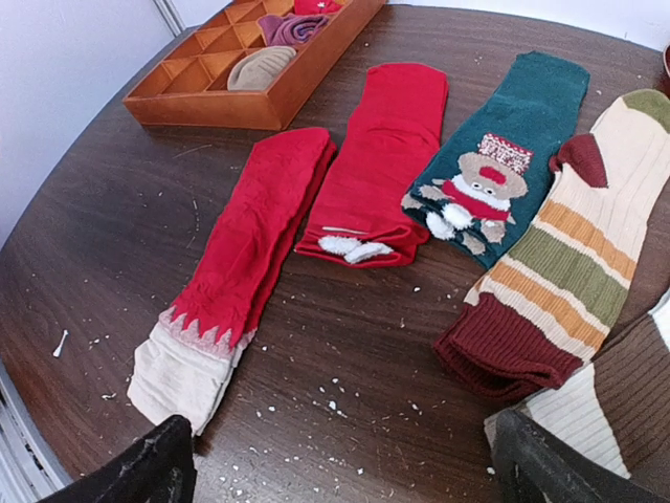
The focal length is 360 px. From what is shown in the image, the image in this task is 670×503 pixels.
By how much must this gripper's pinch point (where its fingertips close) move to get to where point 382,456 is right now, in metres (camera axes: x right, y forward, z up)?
(0.023, 0.088, -0.065)

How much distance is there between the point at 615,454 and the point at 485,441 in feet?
0.268

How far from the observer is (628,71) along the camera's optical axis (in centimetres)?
28.4

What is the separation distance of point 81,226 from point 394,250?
38.5 cm

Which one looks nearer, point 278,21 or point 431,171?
point 431,171

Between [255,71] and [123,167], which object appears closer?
[255,71]

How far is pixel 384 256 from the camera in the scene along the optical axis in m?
0.222

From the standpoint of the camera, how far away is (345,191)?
0.863ft

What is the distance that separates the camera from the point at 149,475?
0.066 m

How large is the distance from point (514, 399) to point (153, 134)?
48.7cm

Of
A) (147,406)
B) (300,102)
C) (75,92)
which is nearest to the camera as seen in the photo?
(147,406)

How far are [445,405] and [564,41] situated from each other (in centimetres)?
43.6

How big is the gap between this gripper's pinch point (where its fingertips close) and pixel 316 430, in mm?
119

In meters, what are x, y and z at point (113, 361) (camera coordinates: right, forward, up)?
(-0.196, 0.255, -0.097)

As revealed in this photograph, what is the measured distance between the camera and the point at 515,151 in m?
0.241

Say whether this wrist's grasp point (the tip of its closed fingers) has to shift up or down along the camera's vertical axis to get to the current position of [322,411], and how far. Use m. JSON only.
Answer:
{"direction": "down", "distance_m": 0.044}

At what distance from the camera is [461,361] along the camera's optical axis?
0.189 m

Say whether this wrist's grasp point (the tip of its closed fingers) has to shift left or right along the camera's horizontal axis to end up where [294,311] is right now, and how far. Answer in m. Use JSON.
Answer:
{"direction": "left", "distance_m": 0.033}

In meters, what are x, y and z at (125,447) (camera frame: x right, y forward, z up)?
(-0.168, 0.213, -0.155)

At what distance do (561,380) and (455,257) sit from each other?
4.29 inches

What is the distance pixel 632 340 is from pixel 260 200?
289 mm

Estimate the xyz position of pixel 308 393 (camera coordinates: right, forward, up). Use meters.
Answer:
(-0.020, 0.210, -0.090)

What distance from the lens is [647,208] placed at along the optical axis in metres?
0.197

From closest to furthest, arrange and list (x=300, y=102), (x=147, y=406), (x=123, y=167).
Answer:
1. (x=147, y=406)
2. (x=300, y=102)
3. (x=123, y=167)

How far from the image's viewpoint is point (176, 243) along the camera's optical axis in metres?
0.301

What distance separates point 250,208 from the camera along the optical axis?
27.6cm

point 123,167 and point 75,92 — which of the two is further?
point 75,92
